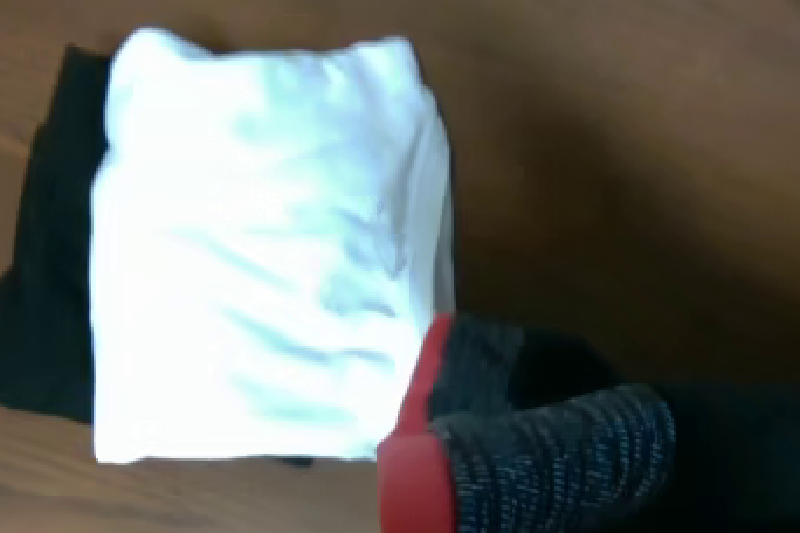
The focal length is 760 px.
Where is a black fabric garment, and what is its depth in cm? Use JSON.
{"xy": [24, 368], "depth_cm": 37.6}
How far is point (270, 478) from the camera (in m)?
0.430
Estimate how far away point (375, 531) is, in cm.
42.8
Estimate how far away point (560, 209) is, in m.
0.475
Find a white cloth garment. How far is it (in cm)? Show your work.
Location: (274, 237)
Endpoints: (271, 54), (271, 454)
Size in the image = 454 − 54 = 400 px
True size ≈ 20.9 cm
Depth = focal length × true size ÷ size in the image = 760 × 20.9 ÷ 400 = 39.7 cm
